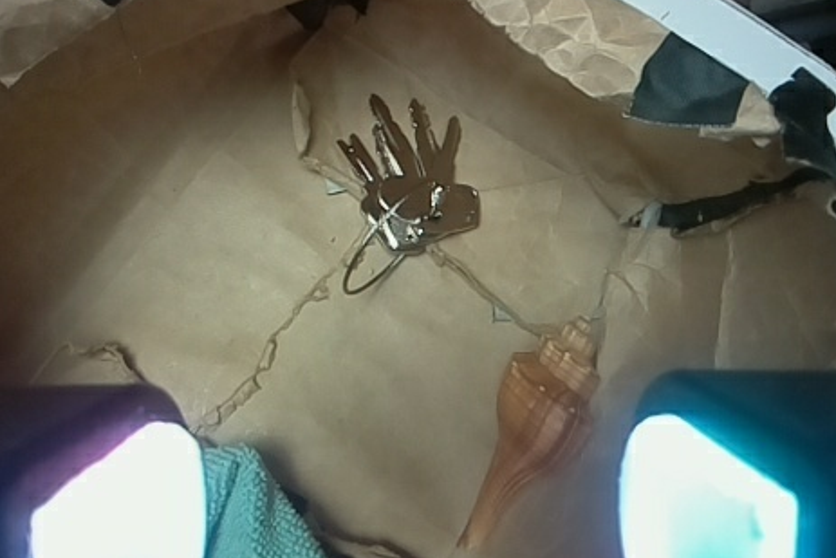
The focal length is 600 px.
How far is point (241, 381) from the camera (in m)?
0.207
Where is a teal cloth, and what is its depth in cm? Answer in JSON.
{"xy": [266, 553], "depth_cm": 16.6}
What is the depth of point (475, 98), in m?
0.235
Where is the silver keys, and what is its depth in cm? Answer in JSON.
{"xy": [405, 181], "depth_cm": 22.8}
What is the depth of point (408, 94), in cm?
23.6
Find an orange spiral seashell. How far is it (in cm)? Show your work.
Position in the image: (537, 414)
Edge pixels: (498, 426), (578, 446)
Size in the image = √((578 - 498)² + (446 - 426)²) = 82 px
Actual size ≈ 2.6 cm
Distance from the camera = focal length × actual size / size in the image = 600 × 2.6 / 82 = 19.0 cm
